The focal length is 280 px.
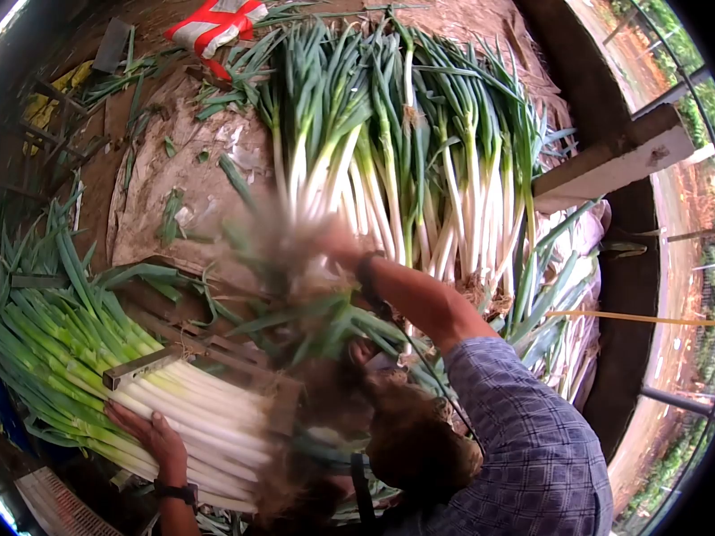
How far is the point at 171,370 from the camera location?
418 mm

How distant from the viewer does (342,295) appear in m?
0.628

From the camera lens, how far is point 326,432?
2.252ft

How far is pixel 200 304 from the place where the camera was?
27.00 inches

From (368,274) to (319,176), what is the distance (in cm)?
32.2

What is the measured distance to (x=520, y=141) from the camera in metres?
0.586

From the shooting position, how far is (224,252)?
680 millimetres

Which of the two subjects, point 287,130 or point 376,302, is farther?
point 287,130

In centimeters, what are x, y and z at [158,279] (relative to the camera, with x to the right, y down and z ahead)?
(-56.7, 3.9, 63.8)

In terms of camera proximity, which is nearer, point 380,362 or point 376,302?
point 376,302

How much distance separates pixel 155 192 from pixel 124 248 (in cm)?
20.5

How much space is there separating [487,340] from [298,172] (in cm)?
56.5

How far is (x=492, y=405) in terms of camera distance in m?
0.209

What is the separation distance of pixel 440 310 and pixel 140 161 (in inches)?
37.79

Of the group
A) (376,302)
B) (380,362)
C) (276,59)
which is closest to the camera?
(376,302)

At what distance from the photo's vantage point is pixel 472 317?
1.053 feet

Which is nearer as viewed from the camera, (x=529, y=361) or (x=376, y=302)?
(x=376, y=302)

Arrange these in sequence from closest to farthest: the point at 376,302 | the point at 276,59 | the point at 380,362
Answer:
1. the point at 376,302
2. the point at 380,362
3. the point at 276,59

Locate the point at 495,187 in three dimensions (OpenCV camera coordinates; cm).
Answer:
(34.6, -19.5, 59.9)

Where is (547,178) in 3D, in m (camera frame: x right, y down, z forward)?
(0.477, -0.212, 0.531)

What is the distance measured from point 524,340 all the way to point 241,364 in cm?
68.3

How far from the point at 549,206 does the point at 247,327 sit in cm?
88.8

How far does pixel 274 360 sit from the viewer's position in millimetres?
686
